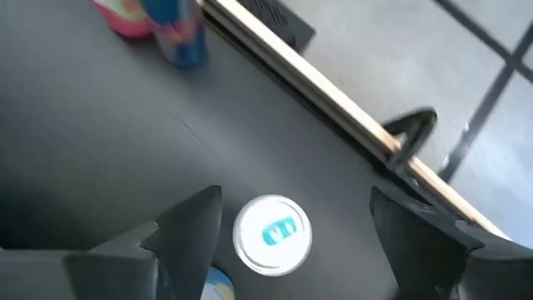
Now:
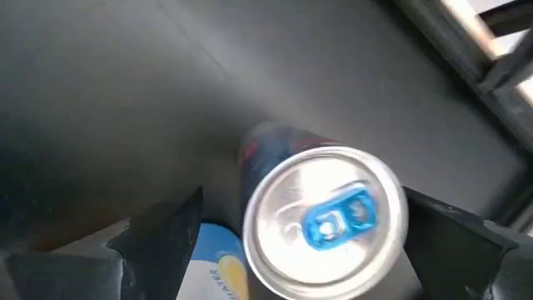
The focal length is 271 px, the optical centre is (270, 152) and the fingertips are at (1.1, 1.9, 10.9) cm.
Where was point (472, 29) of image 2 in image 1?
[377, 134]
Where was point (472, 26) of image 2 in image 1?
[377, 133]
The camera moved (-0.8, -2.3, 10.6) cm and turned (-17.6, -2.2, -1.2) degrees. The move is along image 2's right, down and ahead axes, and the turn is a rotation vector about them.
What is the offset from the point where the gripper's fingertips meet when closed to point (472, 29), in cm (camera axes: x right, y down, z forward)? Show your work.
Match in image 1: (377, 134)
Lens distortion: small
Corrected for the turn = (377, 134) rotated by (17.6, 2.2, 1.2) degrees = (399, 47)
Parallax in x = 399 - 472 = -73 px
Pixels from centre = 399 - 270 = 129 px
Depth = (focal length · move right - pixels from centre · move ahead) / parallax = (271 · (-0.8) - 129 · 10.6) / (-73) = (-216.8 - 1367.4) / (-73) = -1584.2 / (-73) = 21.7 cm
Right of the camera ≈ 16.4 cm
Down from the camera ≈ -10.0 cm
Offset = (right, down, depth) - fingertips = (16.4, -10.0, 21.7) - (1.1, 1.9, 10.9) = (15.3, -11.9, 10.8) cm
Is that point where the fingertips would close? no
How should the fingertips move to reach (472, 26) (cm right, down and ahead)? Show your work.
Match in image 1: (377, 133)
Lens distortion: small
Corrected for the turn = (377, 133) rotated by (17.6, 2.2, 1.2) degrees = (399, 46)
Parallax in x = 399 - 472 = -73 px
Pixels from centre = 399 - 270 = 129 px
Depth = (focal length · move right - pixels from centre · move ahead) / parallax = (271 · (-0.8) - 129 · 10.6) / (-73) = (-216.8 - 1367.4) / (-73) = -1584.2 / (-73) = 21.7 cm
Right of the camera ≈ 16.4 cm
Down from the camera ≈ -10.3 cm
Offset = (right, down, depth) - fingertips = (16.4, -10.3, 21.7) - (1.1, 1.9, 10.9) = (15.3, -12.2, 10.8) cm
Is that point where the fingertips would close? no
